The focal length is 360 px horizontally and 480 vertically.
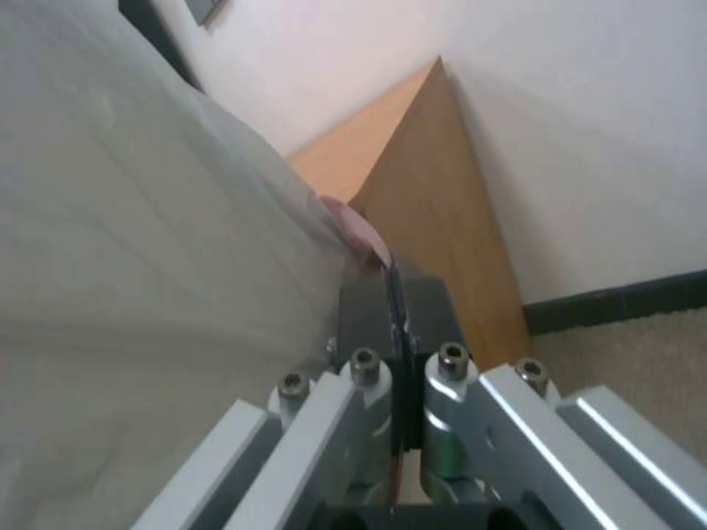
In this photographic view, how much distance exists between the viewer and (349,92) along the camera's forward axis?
60.6cm

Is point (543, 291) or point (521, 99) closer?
point (521, 99)

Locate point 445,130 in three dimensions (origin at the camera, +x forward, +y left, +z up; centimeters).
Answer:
(48.6, -12.4, 13.7)

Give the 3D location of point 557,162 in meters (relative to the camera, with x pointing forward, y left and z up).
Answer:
(0.525, -0.301, 0.114)

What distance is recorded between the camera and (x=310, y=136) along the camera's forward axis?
68.0cm

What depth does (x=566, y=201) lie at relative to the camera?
0.547 m

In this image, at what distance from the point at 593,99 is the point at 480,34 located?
16.2 cm

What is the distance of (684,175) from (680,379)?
21.8 cm

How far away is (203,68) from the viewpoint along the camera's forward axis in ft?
2.336

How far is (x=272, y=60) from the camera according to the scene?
2.100 ft

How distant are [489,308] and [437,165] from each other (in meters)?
0.183

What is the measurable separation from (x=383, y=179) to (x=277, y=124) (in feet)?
1.397

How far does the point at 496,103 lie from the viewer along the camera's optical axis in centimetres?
52.0

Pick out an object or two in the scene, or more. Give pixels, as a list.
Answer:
- garbage bag [146,221]

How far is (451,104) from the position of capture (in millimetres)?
516

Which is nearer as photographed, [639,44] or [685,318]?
[639,44]

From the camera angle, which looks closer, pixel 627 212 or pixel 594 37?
pixel 594 37

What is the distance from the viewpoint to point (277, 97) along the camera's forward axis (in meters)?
0.672
